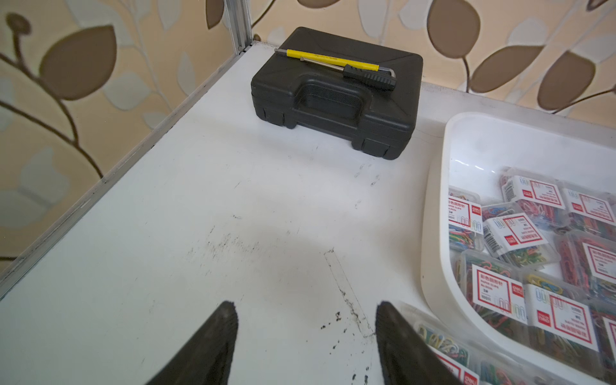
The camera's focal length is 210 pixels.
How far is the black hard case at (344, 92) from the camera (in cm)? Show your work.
Actual size ≈ 22.3 cm
Endpoints: (257, 72), (416, 110)
Size in pixels = sqrt((416 - 257)^2 + (110 - 72)^2) = 163 px
Depth = focal length * actual size / size in pixels = 210 * 22.3 / 163 = 28.7 cm
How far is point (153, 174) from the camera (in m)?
0.288
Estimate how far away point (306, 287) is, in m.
0.222
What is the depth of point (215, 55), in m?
0.472
